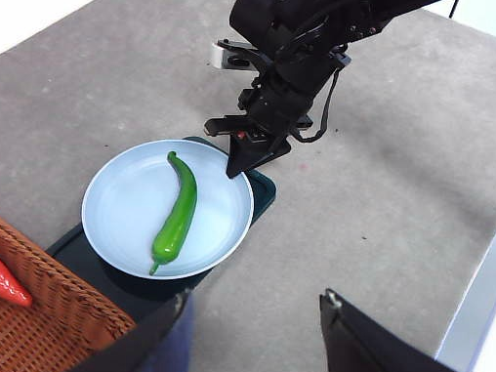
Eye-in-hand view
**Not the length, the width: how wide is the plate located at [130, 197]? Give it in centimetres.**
20.0 centimetres.

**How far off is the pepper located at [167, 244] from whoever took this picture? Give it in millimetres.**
502 millimetres.

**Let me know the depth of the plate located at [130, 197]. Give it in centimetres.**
56.5 centimetres.

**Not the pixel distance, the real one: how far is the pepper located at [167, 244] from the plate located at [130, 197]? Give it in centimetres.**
10.3 centimetres.

